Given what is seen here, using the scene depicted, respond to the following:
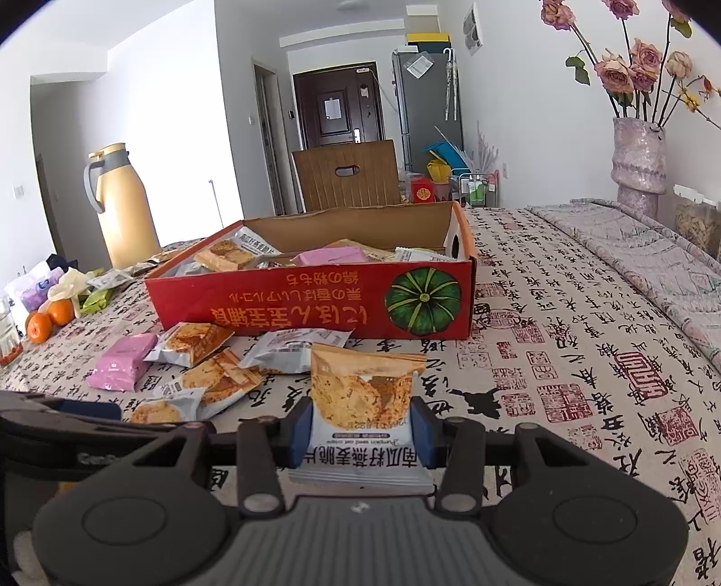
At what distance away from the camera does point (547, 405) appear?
188 millimetres

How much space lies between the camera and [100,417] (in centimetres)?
16.2

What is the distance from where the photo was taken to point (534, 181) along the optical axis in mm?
1279

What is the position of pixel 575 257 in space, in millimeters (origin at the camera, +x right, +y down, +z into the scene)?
(298, -96, 394)

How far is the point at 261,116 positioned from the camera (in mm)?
2956

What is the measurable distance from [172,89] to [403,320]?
3.166 m

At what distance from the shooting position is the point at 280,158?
11.713 feet

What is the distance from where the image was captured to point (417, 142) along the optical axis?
2.623 m

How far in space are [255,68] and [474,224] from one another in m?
3.572

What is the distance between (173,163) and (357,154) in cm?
221.0

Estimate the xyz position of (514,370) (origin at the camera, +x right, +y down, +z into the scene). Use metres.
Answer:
(0.110, 0.032, 0.223)

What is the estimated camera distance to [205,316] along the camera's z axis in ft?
0.992

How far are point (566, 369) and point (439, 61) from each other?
3101mm

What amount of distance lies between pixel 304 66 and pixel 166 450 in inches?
197.56

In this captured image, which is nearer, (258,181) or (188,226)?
(188,226)

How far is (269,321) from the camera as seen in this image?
0.290 metres

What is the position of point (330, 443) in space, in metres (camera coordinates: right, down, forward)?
(-0.012, 0.044, 0.120)

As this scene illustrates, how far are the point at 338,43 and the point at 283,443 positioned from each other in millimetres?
4998

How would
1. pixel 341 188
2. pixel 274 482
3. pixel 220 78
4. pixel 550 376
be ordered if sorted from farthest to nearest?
pixel 220 78
pixel 341 188
pixel 550 376
pixel 274 482

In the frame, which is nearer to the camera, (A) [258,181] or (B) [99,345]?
(B) [99,345]

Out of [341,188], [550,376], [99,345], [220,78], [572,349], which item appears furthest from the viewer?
[220,78]

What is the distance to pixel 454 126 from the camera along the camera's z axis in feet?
8.242
